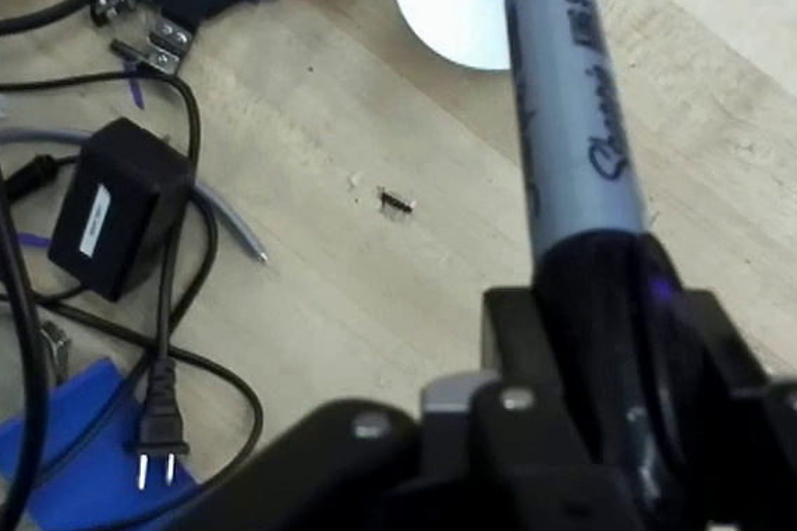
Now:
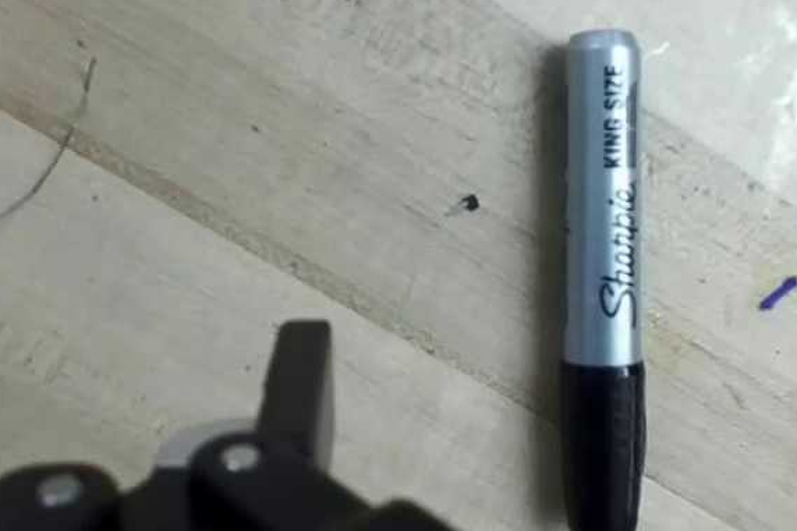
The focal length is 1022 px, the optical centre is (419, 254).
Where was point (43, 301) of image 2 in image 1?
hidden
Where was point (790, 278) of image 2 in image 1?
out of view
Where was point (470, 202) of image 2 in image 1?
out of view
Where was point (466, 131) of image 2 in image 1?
out of view
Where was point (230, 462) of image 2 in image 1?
on the gripper
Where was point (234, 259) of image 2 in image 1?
hidden
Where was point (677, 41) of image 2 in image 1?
out of view
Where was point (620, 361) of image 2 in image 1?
out of view
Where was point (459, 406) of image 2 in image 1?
out of view
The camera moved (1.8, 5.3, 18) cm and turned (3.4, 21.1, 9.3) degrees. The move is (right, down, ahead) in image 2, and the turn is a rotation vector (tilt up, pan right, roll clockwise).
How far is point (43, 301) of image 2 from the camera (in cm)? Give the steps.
Same point in image 1: hidden, so can't triangulate
Depth by eye ≈ 25.7 cm
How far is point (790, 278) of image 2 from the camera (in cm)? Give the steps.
Same point in image 1: out of view, so can't triangulate
Depth by eye ≈ 30.7 cm
